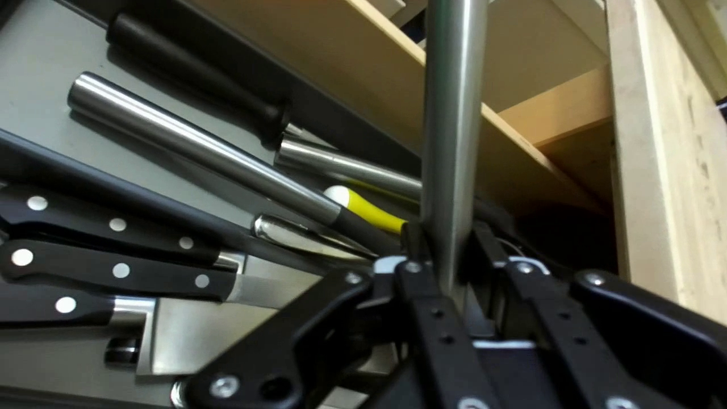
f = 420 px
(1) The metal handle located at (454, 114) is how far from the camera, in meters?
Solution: approx. 0.139m
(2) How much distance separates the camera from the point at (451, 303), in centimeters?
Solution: approx. 10.2cm
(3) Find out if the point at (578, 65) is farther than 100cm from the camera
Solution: nope
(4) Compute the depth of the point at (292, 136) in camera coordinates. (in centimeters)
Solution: approx. 28.8cm
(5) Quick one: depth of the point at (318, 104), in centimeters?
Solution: approx. 29.5cm
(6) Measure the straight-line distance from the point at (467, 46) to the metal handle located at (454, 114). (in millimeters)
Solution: approx. 22mm
